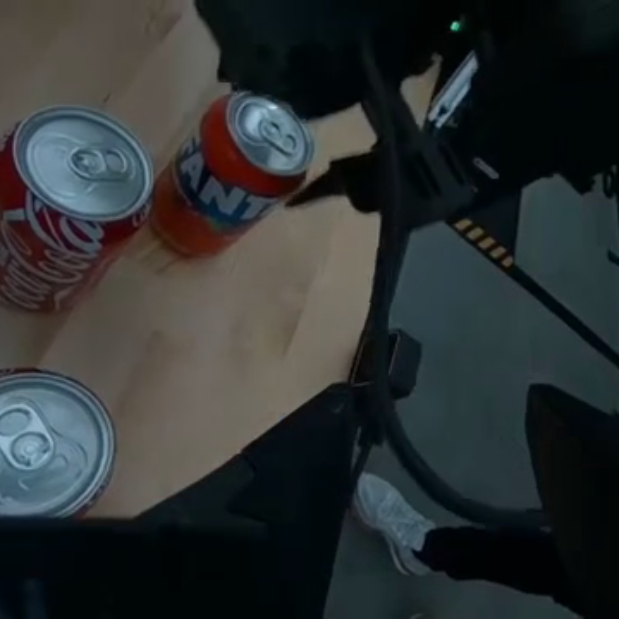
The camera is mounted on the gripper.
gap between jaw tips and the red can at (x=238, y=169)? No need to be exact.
23 centimetres
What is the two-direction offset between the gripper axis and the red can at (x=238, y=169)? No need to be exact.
9 centimetres left; 3 centimetres up
